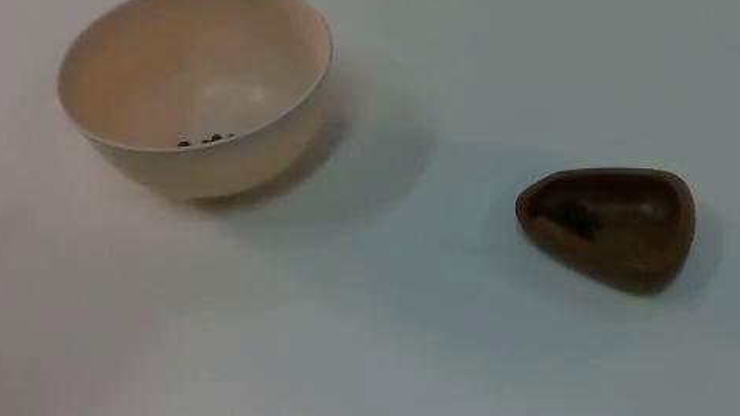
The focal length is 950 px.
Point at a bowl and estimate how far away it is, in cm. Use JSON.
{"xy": [193, 86], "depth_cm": 58.2}
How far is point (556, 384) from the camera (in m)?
0.456
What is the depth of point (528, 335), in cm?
47.5
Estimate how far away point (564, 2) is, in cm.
66.4
